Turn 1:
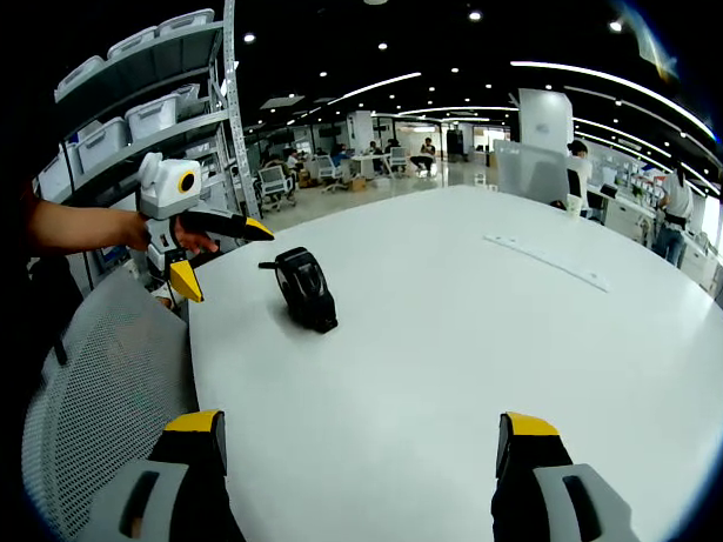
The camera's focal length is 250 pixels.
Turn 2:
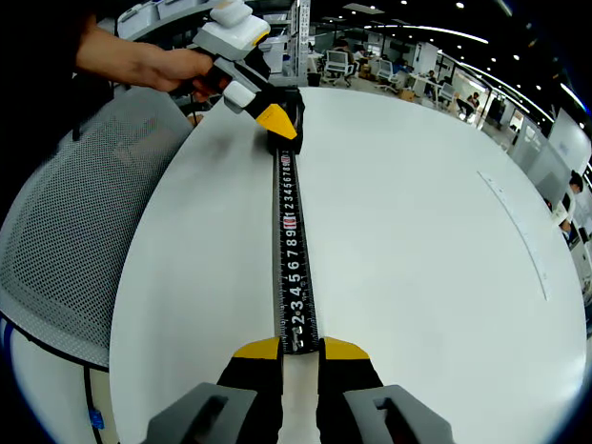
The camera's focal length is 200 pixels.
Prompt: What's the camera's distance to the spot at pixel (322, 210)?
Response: About 7.6 inches.

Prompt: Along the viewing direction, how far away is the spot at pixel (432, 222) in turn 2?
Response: Somewhere near 7.5 inches.

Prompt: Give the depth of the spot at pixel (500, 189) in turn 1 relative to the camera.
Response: Estimated at 40.5 inches.

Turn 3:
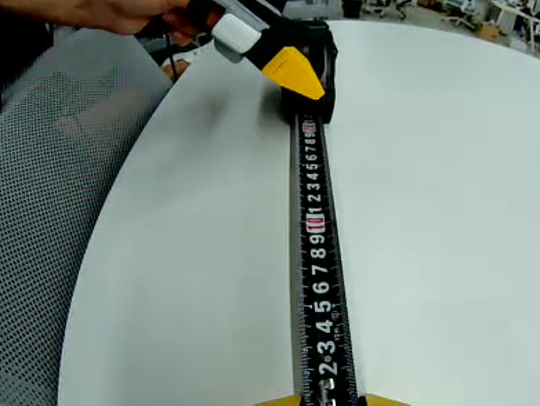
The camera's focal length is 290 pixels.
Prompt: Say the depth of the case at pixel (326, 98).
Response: About 9.1 inches.

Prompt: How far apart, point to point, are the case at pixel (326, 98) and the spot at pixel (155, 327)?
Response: I get 8.2 inches.

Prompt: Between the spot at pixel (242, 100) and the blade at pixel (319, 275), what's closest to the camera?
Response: I'd say the blade at pixel (319, 275).

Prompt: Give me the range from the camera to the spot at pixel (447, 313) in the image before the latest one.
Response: Its depth is about 4.9 inches.

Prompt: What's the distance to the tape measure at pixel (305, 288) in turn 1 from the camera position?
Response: The depth is 10.9 inches.

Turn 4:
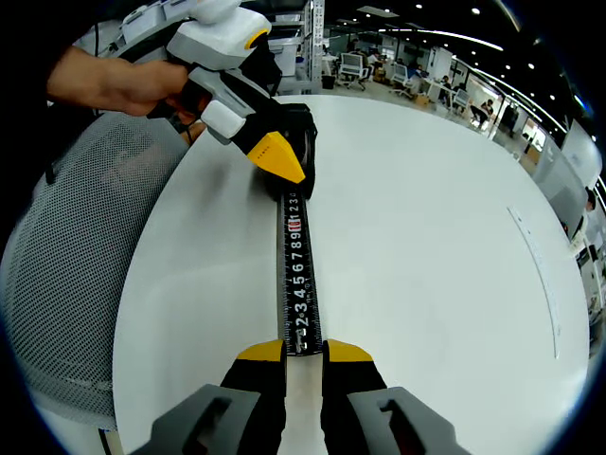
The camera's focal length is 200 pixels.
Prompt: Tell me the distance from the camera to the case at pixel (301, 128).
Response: Roughly 6.6 inches from the viewpoint.

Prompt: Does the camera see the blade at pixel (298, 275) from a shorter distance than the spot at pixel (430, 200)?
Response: yes

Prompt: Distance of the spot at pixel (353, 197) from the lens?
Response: The camera is 8.2 inches from the spot at pixel (353, 197).

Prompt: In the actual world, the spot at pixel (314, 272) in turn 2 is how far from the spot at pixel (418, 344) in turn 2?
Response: Around 4.1 inches, point to point.

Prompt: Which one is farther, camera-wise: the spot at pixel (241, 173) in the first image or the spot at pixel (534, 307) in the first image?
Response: The more distant is the spot at pixel (241, 173) in the first image.

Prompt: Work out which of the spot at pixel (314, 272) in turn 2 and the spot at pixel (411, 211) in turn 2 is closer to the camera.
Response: Pretty sure it's the spot at pixel (314, 272) in turn 2.

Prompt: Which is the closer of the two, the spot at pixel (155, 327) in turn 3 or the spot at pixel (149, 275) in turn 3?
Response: The spot at pixel (155, 327) in turn 3 is closer.

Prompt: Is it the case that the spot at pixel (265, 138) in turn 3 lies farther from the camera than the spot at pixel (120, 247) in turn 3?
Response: yes

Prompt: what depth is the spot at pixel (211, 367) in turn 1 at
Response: Maybe 9.7 inches.

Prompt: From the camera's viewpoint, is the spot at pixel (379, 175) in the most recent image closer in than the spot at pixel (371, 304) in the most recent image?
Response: no

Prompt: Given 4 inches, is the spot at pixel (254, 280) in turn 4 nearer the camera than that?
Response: no

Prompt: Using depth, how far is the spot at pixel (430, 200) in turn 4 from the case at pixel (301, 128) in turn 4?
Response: It comes to 6.9 inches.

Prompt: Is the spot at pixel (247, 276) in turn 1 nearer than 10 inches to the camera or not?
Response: no

